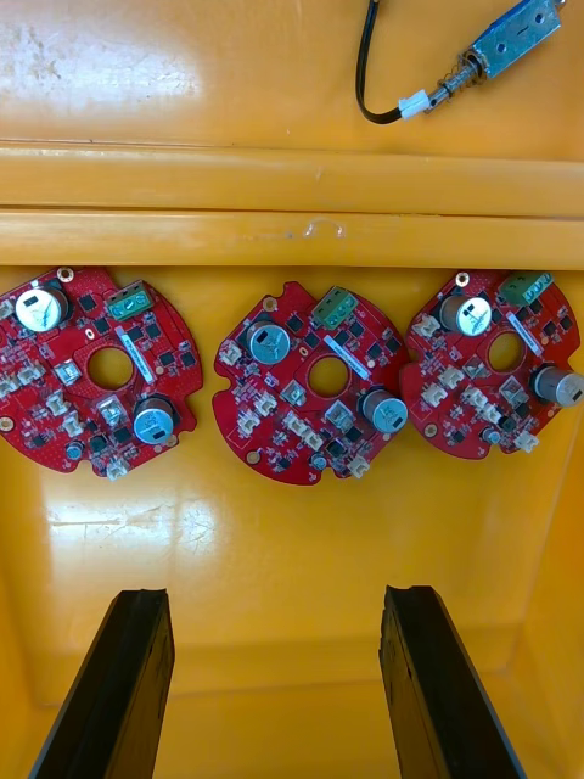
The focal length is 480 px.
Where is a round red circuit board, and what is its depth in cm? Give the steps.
Location: (550, 329)
Opposite edges: (458, 457), (504, 299)
Size in pixels = √((504 − 458)² + (457 − 299)²) = 165 px
Real size ≈ 7.6 cm
Distance = focal length × real size / size in pixels = 480 × 7.6 / 165 = 22.1 cm
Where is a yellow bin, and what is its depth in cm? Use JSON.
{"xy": [218, 161], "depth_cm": 12.9}
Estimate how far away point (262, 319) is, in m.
0.205
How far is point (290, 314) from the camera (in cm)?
20.6
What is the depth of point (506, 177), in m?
0.136
